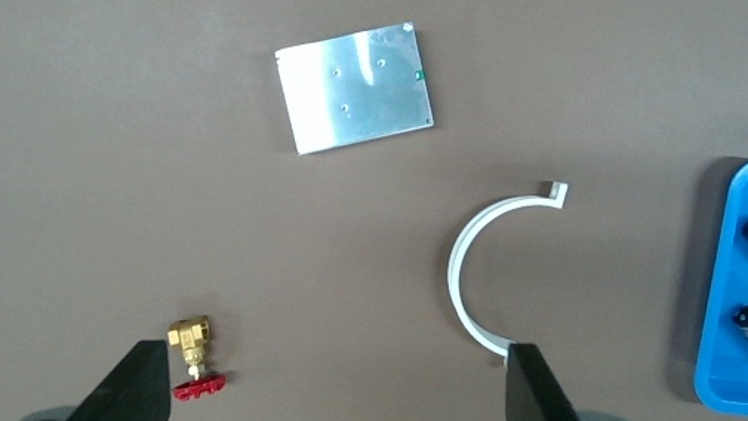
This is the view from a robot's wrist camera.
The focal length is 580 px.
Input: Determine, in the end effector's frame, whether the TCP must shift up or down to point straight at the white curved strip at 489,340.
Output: down
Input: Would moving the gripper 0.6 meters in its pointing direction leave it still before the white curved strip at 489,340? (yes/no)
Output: no
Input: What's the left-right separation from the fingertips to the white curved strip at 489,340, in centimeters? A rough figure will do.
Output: right: 13
